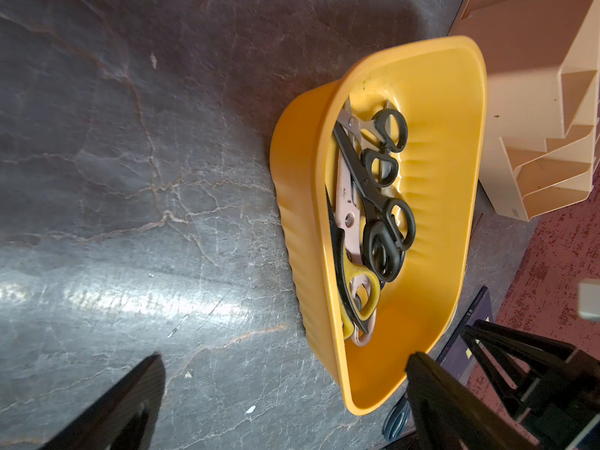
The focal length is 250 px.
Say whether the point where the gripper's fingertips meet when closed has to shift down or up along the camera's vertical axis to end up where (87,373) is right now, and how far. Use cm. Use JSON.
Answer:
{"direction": "down", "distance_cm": 2.8}

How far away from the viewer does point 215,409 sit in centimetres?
19.8

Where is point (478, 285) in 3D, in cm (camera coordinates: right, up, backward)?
(35.2, -11.2, -52.3)

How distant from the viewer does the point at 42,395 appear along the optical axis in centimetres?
12.4

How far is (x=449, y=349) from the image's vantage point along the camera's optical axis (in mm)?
495

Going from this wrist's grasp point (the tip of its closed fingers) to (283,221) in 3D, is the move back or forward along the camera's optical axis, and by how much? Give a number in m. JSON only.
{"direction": "forward", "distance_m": 0.078}

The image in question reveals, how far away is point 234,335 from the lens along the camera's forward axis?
0.621 feet

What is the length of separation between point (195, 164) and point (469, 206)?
0.22m

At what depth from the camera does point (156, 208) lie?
134 millimetres

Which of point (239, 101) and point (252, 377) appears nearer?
point (239, 101)

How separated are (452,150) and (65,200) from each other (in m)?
0.26

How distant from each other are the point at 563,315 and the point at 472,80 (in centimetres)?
75.6

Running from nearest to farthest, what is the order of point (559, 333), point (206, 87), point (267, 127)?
point (206, 87) → point (267, 127) → point (559, 333)

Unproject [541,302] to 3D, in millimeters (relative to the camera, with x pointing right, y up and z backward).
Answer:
(608, -182, -676)

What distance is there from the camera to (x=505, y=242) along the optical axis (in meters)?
0.55

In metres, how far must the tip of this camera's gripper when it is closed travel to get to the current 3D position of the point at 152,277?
0.10

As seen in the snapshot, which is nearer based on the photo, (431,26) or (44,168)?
(44,168)

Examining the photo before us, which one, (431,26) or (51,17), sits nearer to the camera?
(51,17)

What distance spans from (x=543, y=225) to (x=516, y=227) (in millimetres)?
230

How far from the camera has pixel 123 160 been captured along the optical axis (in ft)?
0.39

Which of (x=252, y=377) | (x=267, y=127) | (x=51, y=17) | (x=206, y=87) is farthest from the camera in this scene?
(x=252, y=377)

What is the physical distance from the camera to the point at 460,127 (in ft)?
0.67

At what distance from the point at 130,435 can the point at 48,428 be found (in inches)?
4.17

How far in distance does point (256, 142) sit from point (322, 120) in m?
0.07

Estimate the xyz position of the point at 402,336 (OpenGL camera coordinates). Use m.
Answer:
(0.104, -0.107, -0.264)

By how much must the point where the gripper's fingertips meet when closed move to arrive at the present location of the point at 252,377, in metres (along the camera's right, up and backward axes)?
(-0.036, -0.072, -0.118)

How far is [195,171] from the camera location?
142mm
